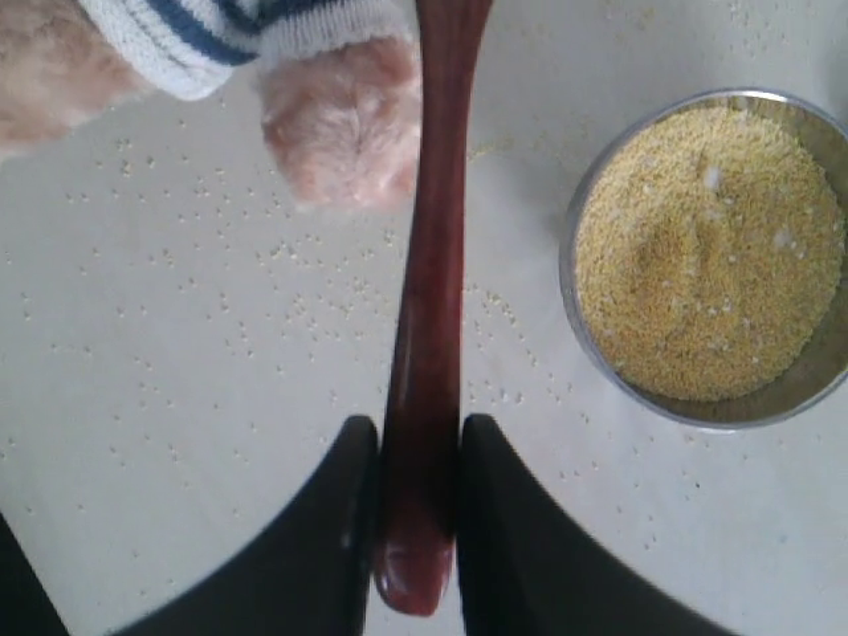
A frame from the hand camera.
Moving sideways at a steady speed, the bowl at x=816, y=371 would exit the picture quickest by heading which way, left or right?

right

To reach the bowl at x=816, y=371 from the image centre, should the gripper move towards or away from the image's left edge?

away from

